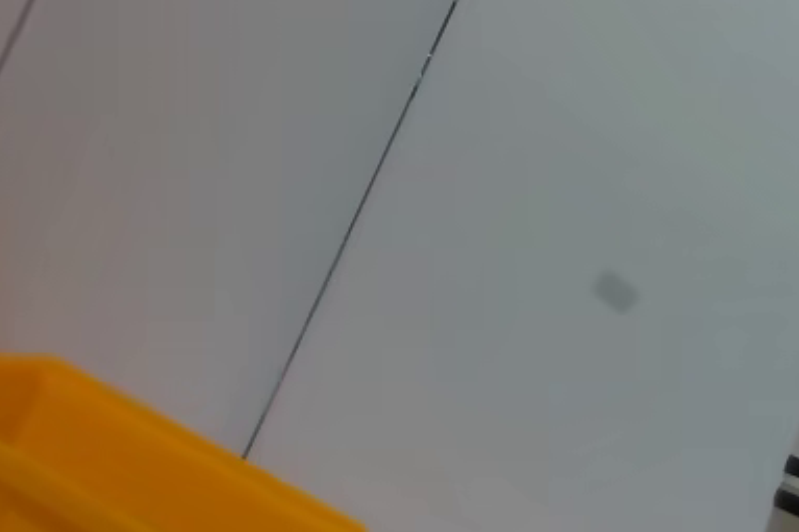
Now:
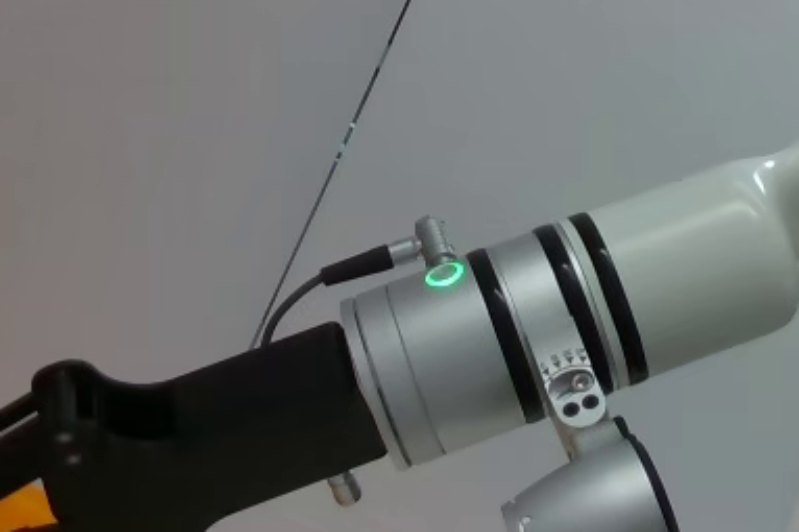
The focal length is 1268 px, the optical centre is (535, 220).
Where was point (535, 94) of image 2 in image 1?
[622, 14]
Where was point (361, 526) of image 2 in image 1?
[442, 445]
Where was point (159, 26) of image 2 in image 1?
out of view
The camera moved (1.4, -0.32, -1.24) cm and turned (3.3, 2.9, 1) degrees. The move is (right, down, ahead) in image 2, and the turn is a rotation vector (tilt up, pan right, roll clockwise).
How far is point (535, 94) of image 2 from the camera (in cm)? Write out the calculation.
Same point in image 1: (622, 14)
Lens distortion: small
Corrected for the turn = (622, 14) rotated by (-3.3, -2.9, -1) degrees = (554, 88)
Shift in x = 554 - 535 = 19 px
Pixels from centre = 554 - 535 = 19 px
Depth = (focal length * move right - pixels from centre * move ahead) / shift = (1268 * 1.4 - 19 * (-1.24)) / 19 = (1775.2 - (-23.56)) / 19 = 1798.76 / 19 = 94.7 cm
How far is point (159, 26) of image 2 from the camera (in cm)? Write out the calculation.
Same point in image 1: out of view, so can't triangulate
Estimated depth ~ 68.7 cm
